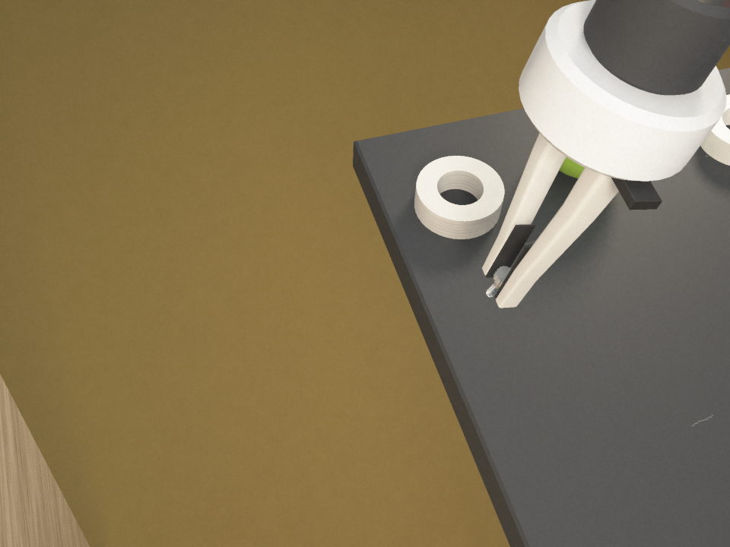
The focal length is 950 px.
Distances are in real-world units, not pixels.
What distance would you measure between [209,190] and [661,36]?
146.6cm

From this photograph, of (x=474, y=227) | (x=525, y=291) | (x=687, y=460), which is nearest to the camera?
(x=525, y=291)

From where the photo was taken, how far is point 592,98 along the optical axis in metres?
0.378

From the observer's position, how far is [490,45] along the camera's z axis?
6.739 ft

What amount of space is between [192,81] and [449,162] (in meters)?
1.388

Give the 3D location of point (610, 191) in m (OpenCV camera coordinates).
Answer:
(0.111, -0.037, 0.428)

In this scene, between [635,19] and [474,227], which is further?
[474,227]

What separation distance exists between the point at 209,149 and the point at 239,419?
1.953 feet

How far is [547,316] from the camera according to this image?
2.001 ft

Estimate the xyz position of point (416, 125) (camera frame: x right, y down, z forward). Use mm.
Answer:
(102, -295, 1895)

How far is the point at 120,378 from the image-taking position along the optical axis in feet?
4.990

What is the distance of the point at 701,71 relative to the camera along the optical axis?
0.378 metres

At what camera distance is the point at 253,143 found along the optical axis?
72.77 inches

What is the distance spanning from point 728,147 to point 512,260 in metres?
0.266

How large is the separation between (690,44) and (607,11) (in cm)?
3.6

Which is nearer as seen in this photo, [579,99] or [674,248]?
[579,99]

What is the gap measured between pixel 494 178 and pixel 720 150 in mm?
176

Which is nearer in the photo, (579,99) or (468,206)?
(579,99)

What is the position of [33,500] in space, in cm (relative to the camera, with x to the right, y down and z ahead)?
(-29.0, 19.9, 83.1)

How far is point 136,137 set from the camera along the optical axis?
184.8 cm

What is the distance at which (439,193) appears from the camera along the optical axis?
0.669 meters

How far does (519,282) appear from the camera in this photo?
1.610 ft

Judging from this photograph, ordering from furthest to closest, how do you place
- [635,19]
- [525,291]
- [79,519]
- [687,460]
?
[79,519]
[687,460]
[525,291]
[635,19]
